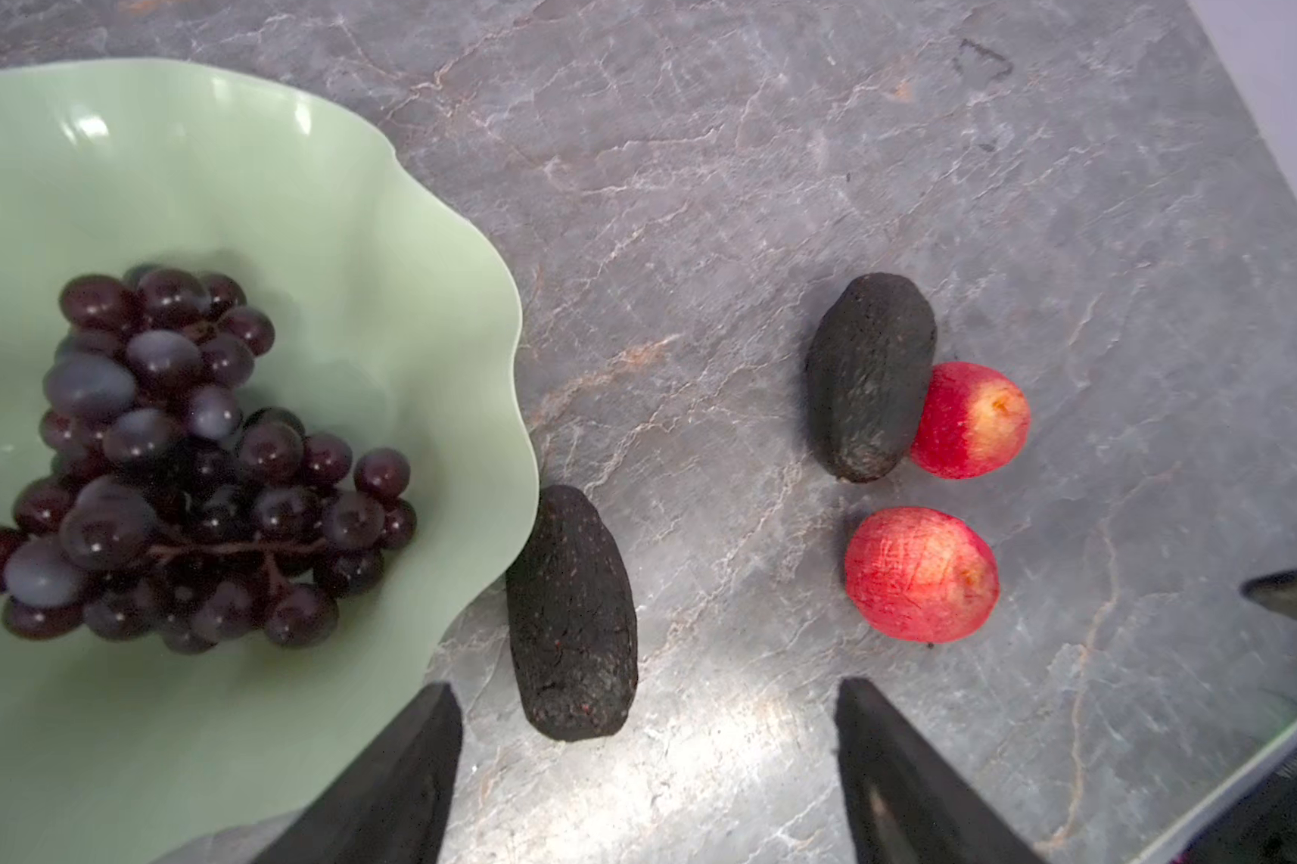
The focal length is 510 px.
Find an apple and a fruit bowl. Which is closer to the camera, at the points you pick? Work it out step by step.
Apple: pixel (922, 579), depth ≈ 20.6 cm
Fruit bowl: pixel (85, 750), depth ≈ 14.5 cm
Depths: 14.5 < 20.6
Answer: fruit bowl
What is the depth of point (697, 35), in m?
0.29
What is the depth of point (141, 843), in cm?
12.8
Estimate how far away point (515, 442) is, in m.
0.17
